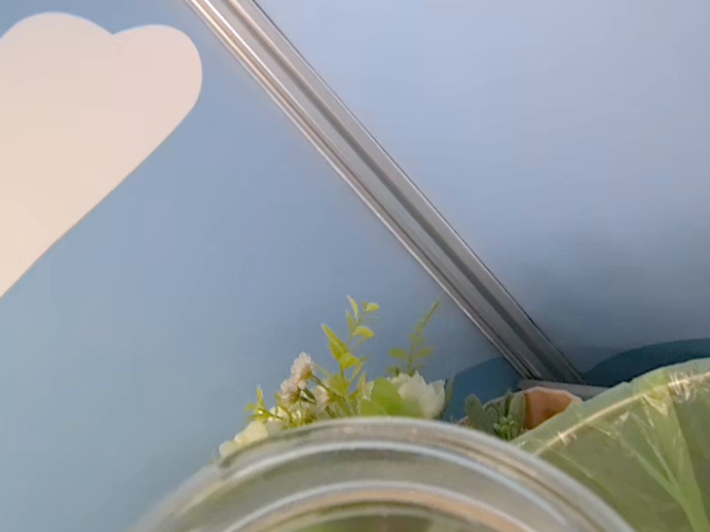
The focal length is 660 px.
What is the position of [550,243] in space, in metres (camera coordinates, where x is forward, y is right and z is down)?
(0.533, 0.160, -0.017)

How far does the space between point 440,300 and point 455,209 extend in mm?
94

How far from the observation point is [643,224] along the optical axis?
1.479 feet

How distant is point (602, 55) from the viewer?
378 millimetres

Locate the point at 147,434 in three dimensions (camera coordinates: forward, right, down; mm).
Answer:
(529, -167, 127)

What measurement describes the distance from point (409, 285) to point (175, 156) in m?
0.240

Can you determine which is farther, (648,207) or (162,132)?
(162,132)

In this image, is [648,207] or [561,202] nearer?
[648,207]

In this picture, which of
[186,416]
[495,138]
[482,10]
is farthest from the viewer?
[186,416]

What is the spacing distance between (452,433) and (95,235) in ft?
1.603

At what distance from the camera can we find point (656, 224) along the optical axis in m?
0.442

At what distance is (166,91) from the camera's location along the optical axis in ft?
1.822

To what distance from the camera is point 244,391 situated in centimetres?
56.1

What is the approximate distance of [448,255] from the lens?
625mm

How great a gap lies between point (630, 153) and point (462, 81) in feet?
0.411

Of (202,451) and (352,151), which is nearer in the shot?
(202,451)

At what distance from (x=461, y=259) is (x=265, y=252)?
18.6 cm

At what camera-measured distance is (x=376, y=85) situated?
1.762ft

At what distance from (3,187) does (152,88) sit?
5.42 inches

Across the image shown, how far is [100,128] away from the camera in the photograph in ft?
1.749

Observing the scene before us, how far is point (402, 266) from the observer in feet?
2.060

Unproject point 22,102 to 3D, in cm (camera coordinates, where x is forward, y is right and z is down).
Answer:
(51.2, -25.6, -11.7)

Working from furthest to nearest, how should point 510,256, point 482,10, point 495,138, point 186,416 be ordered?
point 510,256, point 186,416, point 495,138, point 482,10
